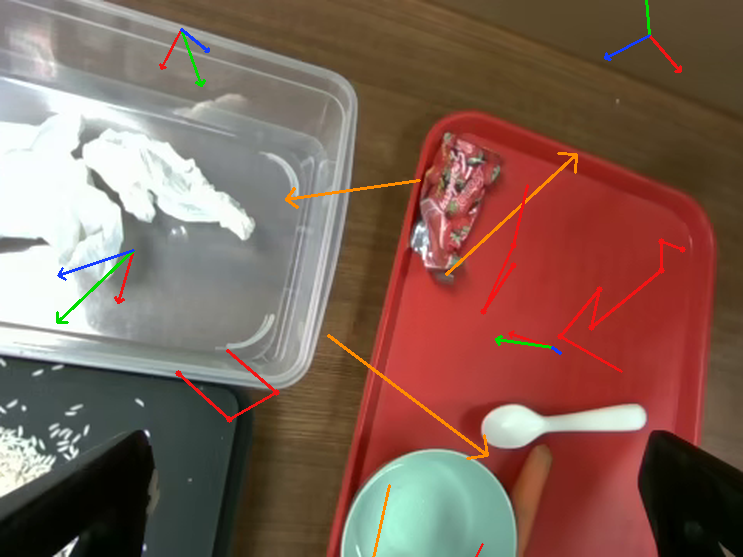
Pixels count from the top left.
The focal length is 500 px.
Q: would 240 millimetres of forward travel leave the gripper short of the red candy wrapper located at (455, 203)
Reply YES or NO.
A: YES.
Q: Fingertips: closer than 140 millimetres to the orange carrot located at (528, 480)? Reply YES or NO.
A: NO.
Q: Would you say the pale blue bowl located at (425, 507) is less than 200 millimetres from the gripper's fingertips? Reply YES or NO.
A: NO.
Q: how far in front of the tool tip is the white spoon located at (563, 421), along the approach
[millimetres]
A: 239 millimetres.
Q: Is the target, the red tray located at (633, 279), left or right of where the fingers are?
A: Right.
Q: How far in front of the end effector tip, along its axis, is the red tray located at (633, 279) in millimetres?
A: 340 millimetres.
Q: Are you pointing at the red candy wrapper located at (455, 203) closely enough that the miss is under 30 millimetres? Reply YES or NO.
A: NO.
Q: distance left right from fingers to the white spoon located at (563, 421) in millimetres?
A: 130 millimetres to the right.
